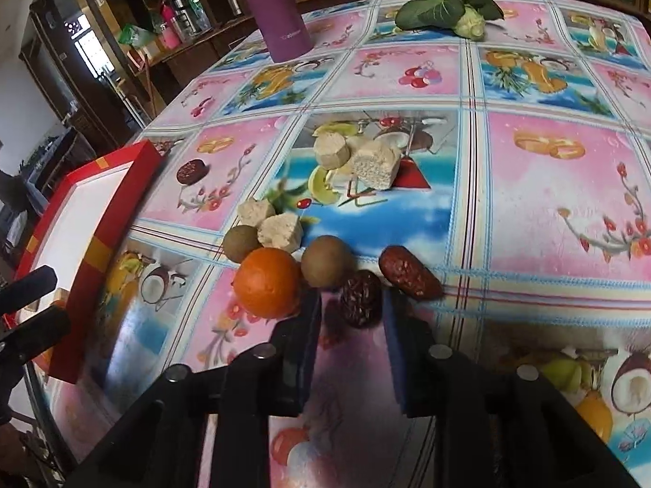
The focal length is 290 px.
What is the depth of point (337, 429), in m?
0.10
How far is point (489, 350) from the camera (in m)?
0.10
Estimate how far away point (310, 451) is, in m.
0.10
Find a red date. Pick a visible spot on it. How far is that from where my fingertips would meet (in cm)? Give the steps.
Where the fingertips would meet: at (352, 304), depth ~ 12.9 cm
Red date: at (361, 298), depth ~ 12.0 cm
Forward = object depth - fingertip depth = 12.0 - 12.9 = -0.9 cm
Right of the fingertips ~ 0.4 cm
Down from the fingertips ~ -0.5 cm
Distance = sqrt(forward**2 + right**2 + down**2) = sqrt((-0.9)**2 + 0.4**2 + (-0.5)**2) = 1.1 cm
